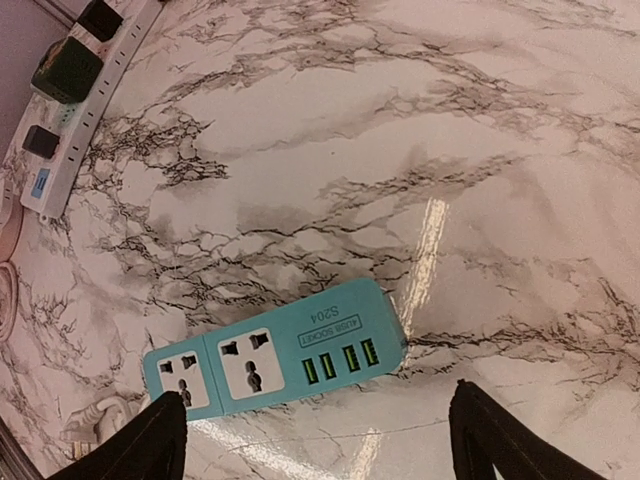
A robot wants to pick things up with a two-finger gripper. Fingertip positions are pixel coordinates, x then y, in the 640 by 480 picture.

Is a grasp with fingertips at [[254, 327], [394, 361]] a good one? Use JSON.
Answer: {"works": false, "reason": "too_narrow"}

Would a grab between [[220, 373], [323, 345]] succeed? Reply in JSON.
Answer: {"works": false, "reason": "too_narrow"}

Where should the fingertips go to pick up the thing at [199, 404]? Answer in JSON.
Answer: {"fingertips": [[252, 305], [285, 417]]}

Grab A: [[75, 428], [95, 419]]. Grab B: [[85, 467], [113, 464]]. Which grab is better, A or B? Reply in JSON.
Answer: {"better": "A", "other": "misses"}

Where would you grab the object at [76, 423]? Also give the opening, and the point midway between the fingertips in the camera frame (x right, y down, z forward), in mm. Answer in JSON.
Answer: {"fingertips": [[66, 409], [106, 449]], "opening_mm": 68, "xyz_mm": [-205, 172, 231]}

